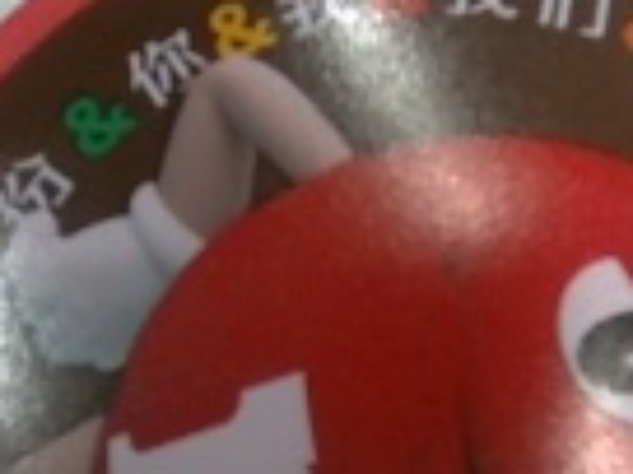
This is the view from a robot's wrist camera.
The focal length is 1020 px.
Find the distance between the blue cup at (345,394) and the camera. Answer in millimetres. can't see any blue cup
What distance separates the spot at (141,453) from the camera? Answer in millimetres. 62
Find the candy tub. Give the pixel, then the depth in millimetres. (444,360), 63 mm
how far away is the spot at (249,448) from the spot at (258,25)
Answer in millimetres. 27
